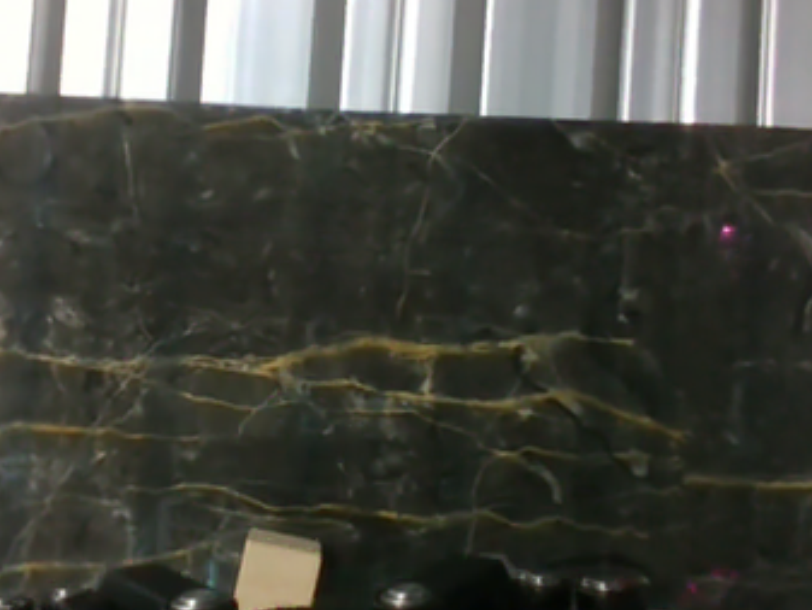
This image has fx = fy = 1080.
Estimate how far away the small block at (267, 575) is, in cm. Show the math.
Physical size ≈ 2.0 cm
Edge pixels: (240, 570), (316, 585)
Apparent size = √((316 − 240)² + (585 − 570)²) = 77 px
Distance = focal length × physical size ÷ apparent size = 1080 × 2.0 ÷ 77 = 28.1 cm
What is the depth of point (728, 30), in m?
0.298
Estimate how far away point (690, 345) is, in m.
0.292
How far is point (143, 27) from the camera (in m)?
0.307
